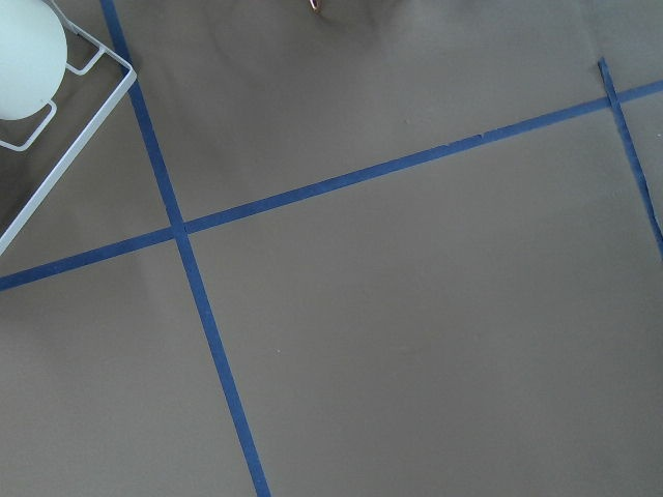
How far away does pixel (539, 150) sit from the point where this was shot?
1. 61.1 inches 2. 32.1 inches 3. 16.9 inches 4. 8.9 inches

3.

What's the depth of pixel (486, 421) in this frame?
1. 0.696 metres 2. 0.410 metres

2.

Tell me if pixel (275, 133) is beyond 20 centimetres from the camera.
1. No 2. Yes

2.

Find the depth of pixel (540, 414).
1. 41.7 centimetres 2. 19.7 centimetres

1.

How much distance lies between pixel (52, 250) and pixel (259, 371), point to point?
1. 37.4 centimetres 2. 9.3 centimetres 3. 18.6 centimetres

3.

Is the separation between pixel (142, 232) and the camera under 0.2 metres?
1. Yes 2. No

2.

